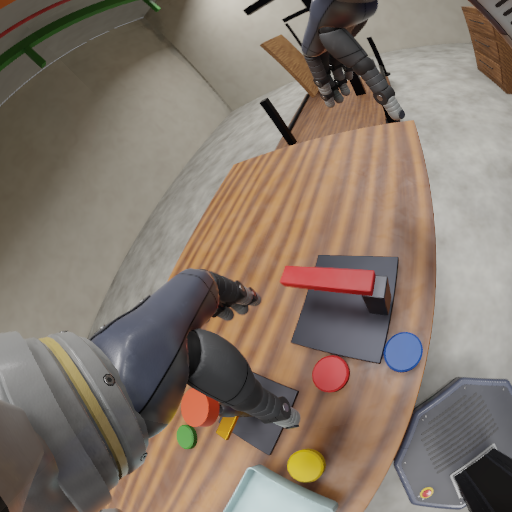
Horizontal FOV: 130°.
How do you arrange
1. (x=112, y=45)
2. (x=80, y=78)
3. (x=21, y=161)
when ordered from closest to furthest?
(x=21, y=161)
(x=80, y=78)
(x=112, y=45)

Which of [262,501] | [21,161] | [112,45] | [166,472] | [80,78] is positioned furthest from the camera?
[112,45]

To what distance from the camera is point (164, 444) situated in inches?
15.18

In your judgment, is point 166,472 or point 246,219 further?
point 246,219

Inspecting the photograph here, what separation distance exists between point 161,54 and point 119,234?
5.025m

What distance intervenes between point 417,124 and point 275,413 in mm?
2349

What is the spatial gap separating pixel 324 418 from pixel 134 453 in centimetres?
32.9

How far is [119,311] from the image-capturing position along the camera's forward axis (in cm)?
286.1

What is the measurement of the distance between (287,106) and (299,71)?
4.259 ft

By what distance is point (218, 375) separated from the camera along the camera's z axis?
0.089m

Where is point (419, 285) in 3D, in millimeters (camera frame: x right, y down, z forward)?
(263, 48, 294)

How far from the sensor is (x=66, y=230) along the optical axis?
10.136 feet

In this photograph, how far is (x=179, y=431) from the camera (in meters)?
0.375

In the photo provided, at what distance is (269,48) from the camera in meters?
1.846

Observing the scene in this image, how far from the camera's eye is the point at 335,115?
1.934m

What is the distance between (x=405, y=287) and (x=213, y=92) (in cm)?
726.6

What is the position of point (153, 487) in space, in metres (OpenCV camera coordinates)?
(-0.266, 0.601, 0.313)

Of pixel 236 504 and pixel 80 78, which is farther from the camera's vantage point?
pixel 80 78

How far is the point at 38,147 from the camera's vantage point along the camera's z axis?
241.1 centimetres

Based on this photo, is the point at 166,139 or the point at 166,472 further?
the point at 166,139

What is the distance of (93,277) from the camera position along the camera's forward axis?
352.8cm

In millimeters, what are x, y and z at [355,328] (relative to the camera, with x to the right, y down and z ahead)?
(156, 113, 316)

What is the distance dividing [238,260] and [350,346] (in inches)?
14.43
